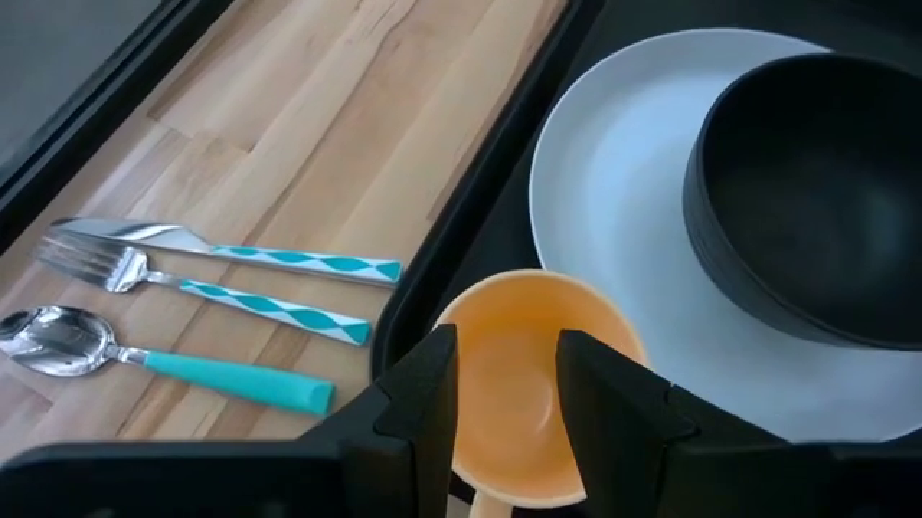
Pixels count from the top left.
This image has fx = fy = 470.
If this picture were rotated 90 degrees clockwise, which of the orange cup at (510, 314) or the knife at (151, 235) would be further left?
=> the orange cup
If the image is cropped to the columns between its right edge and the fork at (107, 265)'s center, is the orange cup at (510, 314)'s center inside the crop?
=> yes
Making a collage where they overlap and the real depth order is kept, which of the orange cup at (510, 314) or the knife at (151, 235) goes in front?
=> the orange cup
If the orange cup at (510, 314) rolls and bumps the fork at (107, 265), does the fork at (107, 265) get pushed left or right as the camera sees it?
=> left
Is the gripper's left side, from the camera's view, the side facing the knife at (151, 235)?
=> yes
